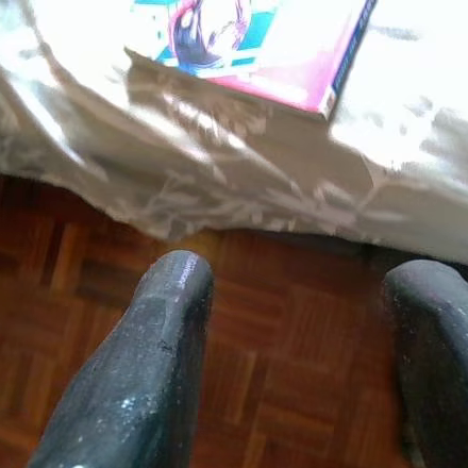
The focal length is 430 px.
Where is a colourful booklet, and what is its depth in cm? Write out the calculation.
Position in the image: (285, 52)
Endpoints: (135, 59), (351, 59)
Span in pixels = 351 - 135 = 216 px
Real span: about 14.3 cm
Distance = focal length * real span / span in pixels = 430 * 14.3 / 216 = 28.5 cm
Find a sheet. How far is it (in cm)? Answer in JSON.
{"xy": [461, 151], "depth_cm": 24.3}
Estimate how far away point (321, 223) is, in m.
0.296
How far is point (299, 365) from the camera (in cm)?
71.6
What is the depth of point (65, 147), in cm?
31.8
